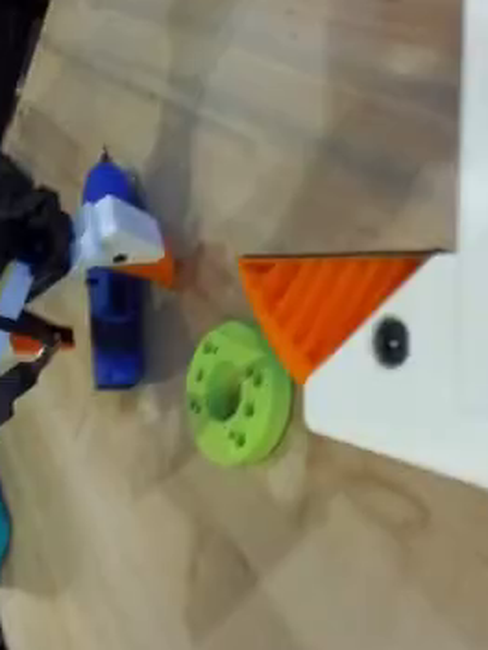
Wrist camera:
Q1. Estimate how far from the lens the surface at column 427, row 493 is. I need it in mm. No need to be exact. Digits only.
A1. 327

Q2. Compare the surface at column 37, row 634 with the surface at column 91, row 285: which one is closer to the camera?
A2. surface at column 91, row 285

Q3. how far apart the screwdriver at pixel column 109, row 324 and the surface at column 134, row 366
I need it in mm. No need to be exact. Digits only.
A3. 39

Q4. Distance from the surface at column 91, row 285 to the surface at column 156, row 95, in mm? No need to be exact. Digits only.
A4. 188

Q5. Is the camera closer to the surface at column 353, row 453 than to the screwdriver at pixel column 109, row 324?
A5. yes

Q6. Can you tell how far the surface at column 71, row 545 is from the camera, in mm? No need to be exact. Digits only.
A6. 610

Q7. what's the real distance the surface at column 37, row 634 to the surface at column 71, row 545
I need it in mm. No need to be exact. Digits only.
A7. 100

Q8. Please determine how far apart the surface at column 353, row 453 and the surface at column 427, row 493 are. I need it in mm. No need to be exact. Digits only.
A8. 49

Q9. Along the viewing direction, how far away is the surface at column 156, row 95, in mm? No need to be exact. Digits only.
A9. 593

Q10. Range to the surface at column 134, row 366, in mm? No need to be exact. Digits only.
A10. 533

